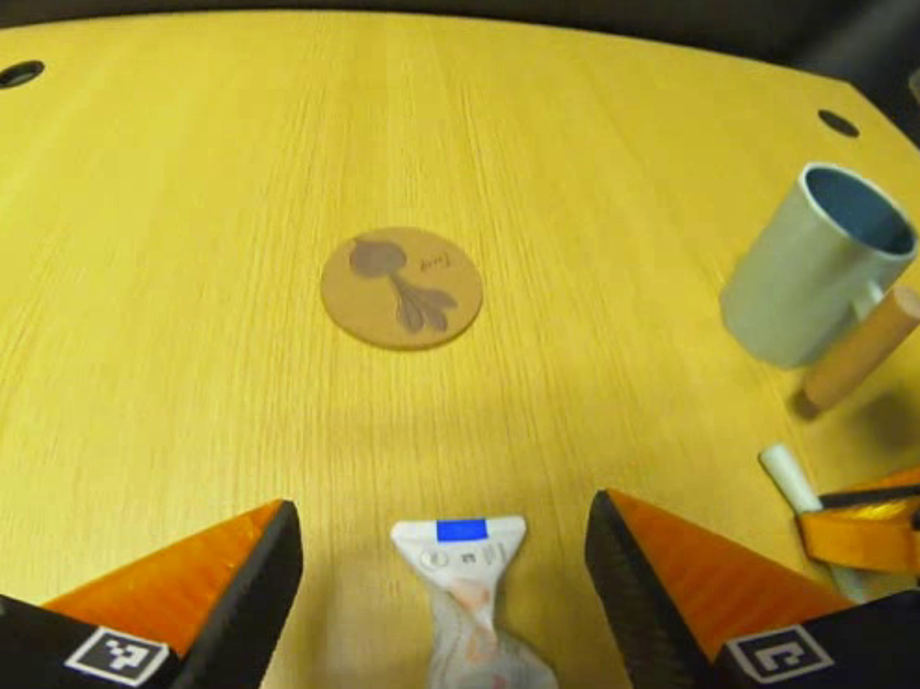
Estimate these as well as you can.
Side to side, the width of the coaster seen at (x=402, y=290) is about 8.0 cm.
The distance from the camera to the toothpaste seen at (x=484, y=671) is 15.2 cm.
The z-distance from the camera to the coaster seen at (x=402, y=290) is 29.1 cm.
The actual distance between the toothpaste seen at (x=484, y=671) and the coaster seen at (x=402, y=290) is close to 19.8 cm.
